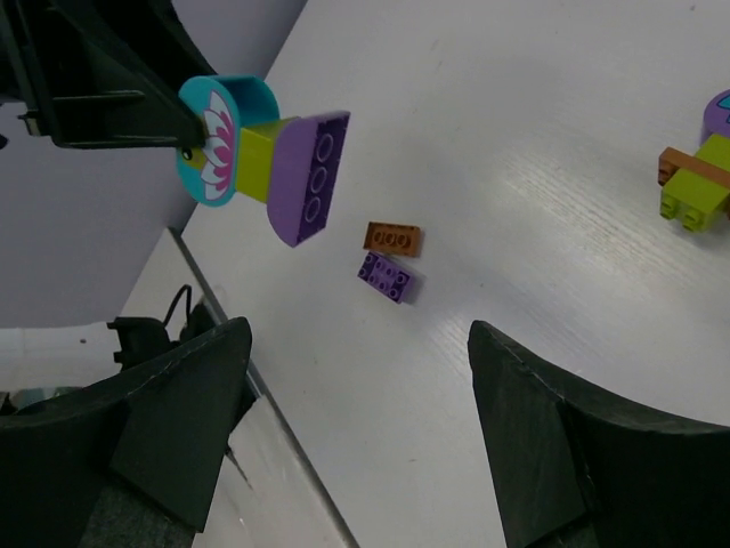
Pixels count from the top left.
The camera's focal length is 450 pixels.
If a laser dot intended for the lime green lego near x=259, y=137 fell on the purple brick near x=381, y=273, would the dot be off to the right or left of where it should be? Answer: Right.
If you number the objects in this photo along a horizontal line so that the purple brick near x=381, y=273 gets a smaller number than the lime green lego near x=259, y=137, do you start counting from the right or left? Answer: Right.
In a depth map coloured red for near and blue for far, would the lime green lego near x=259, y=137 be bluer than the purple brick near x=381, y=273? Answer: No.
